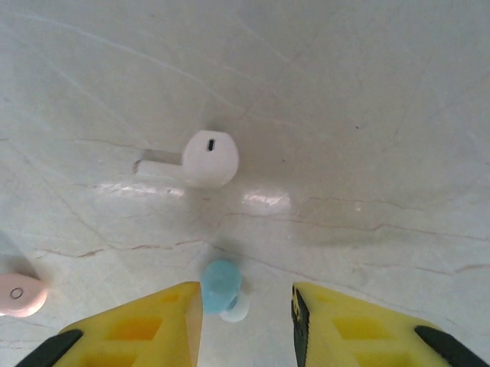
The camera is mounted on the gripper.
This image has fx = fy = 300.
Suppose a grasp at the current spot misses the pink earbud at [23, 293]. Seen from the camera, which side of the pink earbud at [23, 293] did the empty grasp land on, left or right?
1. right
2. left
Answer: 1
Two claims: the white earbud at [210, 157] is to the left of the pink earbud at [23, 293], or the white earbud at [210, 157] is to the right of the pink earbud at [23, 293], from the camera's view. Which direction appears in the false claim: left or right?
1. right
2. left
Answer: 2
